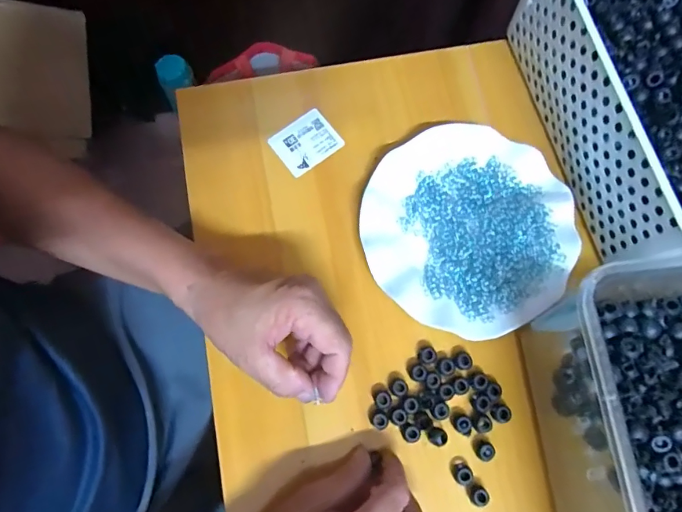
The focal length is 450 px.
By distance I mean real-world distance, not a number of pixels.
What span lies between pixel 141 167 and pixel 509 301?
2.881 ft

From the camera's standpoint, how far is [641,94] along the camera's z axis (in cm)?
40.2

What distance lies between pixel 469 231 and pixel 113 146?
2.735 ft

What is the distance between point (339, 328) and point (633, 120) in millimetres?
258

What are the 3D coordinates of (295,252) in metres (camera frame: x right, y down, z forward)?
(-0.043, -0.003, 0.414)

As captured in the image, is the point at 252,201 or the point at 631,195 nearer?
the point at 631,195

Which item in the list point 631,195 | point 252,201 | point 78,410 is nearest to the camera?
point 78,410

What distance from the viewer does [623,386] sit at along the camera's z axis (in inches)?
12.73

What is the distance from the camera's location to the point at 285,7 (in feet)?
2.659

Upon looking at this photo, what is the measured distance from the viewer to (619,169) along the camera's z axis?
35.8cm

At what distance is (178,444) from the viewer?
1.421 ft

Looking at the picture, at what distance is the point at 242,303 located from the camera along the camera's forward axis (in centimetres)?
29.8

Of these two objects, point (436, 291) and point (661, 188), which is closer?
point (661, 188)

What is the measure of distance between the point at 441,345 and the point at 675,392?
166 mm

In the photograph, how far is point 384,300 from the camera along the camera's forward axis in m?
0.407

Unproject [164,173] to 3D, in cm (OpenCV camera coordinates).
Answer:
(-40.8, -19.0, 101.0)

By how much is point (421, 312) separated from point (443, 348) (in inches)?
1.68

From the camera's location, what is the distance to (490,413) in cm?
37.6

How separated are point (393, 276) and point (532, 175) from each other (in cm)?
15.9

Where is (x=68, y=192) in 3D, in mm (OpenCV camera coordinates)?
(-207, -48, 325)

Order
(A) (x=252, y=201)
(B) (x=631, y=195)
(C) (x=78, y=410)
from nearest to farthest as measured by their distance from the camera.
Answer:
(C) (x=78, y=410) < (B) (x=631, y=195) < (A) (x=252, y=201)

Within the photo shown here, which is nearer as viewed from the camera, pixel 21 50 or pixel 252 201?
pixel 252 201

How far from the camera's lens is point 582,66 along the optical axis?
0.367m
